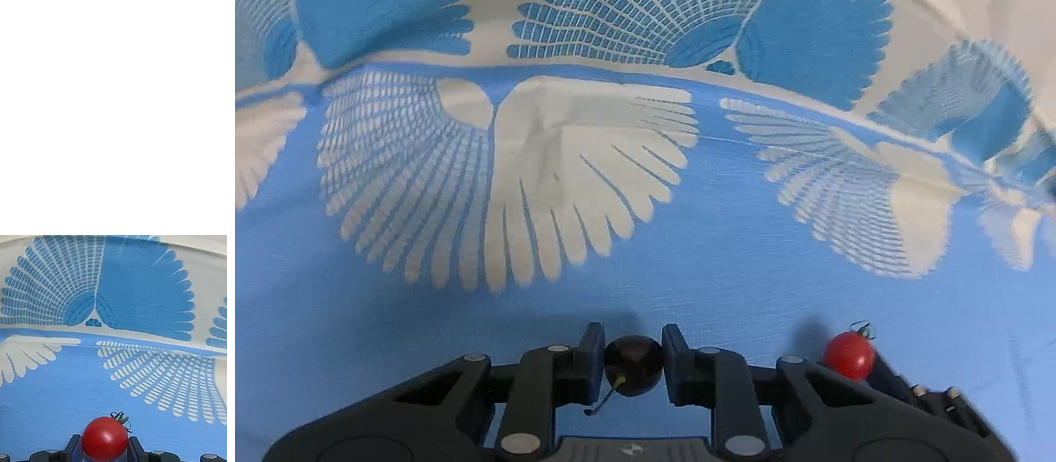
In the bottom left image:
> The red cherry tomato at (105,439) is how far from point (41,332)? Use a full sentence.
Taking depth into account, point (41,332) and the red cherry tomato at (105,439) are 234 millimetres apart.
> closest to cam between point (209,398) and the red cherry tomato at (105,439)? Use a full sentence.
Between the red cherry tomato at (105,439) and point (209,398), the nearer to the camera turns out to be the red cherry tomato at (105,439).
> Tell me which of point (41,332) and point (113,437) is more distant from the lens. Use a full sentence.
Between point (41,332) and point (113,437), the more distant from the lens is point (41,332).
> How far is point (219,341) from me, looking through this camera? Tell me briefly.
The distance from the camera to point (219,341) is 307 millimetres.
